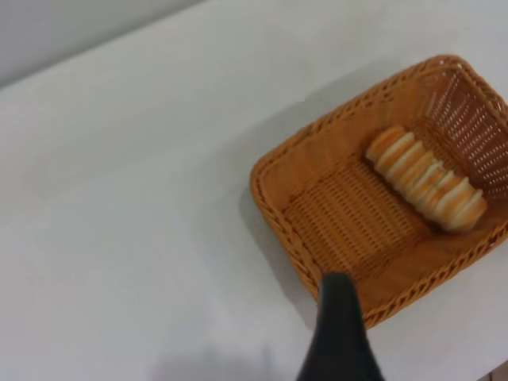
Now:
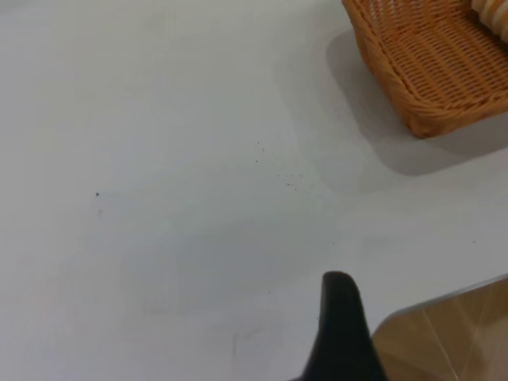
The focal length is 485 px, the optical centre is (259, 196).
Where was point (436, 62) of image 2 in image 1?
[341, 216]
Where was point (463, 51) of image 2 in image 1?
[361, 202]
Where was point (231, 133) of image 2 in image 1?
[164, 316]
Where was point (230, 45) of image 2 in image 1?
[145, 210]
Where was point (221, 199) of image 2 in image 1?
out of view
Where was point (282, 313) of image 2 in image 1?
out of view
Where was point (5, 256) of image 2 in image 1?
out of view
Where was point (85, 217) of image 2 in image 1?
out of view
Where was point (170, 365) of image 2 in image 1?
out of view
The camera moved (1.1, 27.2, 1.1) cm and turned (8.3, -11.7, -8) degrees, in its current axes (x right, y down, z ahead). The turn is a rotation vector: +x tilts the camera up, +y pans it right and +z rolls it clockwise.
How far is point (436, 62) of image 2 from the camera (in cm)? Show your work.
Match in image 1: (341, 216)
Lens distortion: small
Without the rotation = (341, 216) rotated by (-8.3, 11.7, 8) degrees = (441, 310)
Disparity in y = 310 - 62 = 248 px
Pixels from centre = 310 - 196 = 114 px
Depth = (focal length * move down - pixels from centre * move ahead) / disparity = (485 * 27.2 - 114 * 1.1) / 248 = (13192 - 125.4) / 248 = 13066.6 / 248 = 52.7 cm
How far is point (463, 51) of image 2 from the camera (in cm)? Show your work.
Match in image 1: (361, 202)
Lens distortion: small
Without the rotation = (361, 202) rotated by (-8.3, 11.7, 8) degrees = (466, 299)
Disparity in y = 299 - 51 = 248 px
Pixels from centre = 299 - 196 = 103 px
Depth = (focal length * move down - pixels from centre * move ahead) / disparity = (485 * 27.2 - 103 * 1.1) / 248 = (13192 - 113.3) / 248 = 13078.7 / 248 = 52.7 cm
